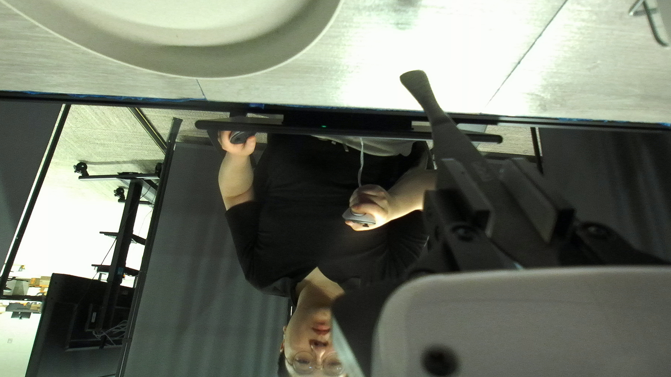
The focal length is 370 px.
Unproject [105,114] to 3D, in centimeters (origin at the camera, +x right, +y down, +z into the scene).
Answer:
(-135.7, -43.2, 226.7)

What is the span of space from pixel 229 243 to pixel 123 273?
1106 mm

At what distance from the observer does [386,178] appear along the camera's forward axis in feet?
3.436

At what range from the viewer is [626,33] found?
307mm

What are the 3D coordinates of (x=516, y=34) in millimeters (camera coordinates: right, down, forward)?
(153, -126, 311)

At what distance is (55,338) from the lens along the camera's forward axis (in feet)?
7.707

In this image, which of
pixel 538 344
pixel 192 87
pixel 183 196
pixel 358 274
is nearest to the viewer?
pixel 538 344

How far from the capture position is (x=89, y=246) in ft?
12.188

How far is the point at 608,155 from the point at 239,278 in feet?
6.063

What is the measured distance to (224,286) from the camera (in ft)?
7.138

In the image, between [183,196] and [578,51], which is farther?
[183,196]

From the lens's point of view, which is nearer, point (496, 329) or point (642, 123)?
point (496, 329)

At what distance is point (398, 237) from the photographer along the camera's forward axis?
3.382ft

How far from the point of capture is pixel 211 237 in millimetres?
2274

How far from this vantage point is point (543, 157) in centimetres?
149.7

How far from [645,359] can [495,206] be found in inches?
3.14

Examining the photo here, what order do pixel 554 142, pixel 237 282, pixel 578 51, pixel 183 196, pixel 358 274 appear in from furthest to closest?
1. pixel 183 196
2. pixel 237 282
3. pixel 554 142
4. pixel 358 274
5. pixel 578 51

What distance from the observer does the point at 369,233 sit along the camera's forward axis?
3.346 feet

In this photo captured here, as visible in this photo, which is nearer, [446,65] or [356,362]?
[356,362]

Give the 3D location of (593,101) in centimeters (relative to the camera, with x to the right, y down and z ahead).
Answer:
(27.5, -8.9, 39.4)

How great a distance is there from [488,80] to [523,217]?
10.61 inches

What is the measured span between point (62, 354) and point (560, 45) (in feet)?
9.926

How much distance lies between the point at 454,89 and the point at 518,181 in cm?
26.6
